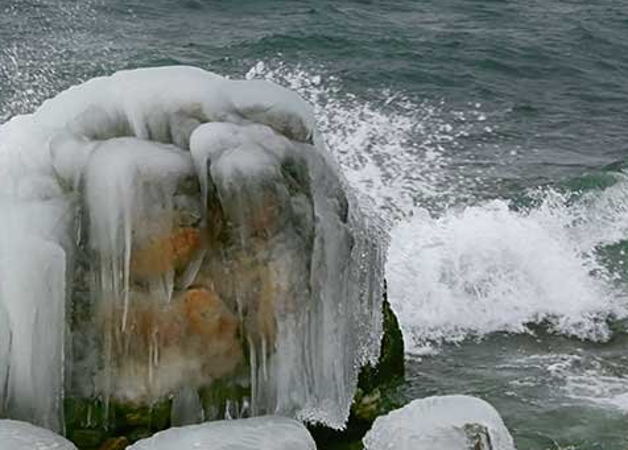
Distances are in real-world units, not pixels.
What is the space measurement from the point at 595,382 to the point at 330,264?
10.9 ft

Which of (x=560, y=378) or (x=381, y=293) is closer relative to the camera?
(x=381, y=293)

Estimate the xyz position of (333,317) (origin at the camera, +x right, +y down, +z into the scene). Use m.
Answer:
(0.10, 0.50, 5.80)

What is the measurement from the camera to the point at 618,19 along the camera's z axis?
88.3 feet

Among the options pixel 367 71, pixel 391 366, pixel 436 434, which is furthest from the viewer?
pixel 367 71

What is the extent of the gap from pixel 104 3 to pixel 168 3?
62.2 inches

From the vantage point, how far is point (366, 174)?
42.6 ft

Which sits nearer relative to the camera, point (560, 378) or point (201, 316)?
point (201, 316)

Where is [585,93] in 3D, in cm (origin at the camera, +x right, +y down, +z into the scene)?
(476, -234, 1927)

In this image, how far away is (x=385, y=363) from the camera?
703 centimetres

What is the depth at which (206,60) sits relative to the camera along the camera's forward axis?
755 inches

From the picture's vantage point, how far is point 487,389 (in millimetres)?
7873

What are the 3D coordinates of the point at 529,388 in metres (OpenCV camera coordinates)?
(1.57, 1.20, 7.98)

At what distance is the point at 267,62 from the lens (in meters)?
19.8

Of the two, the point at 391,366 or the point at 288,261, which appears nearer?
the point at 288,261

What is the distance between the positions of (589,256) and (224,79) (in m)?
6.22

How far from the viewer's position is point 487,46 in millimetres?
22178

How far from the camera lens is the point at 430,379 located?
7.95m

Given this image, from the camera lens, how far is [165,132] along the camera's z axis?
5751 mm

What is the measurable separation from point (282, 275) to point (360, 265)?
0.56 m

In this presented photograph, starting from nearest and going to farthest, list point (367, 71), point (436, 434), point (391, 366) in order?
point (436, 434) < point (391, 366) < point (367, 71)

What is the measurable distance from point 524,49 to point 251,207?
17653mm

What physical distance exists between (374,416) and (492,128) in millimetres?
10668
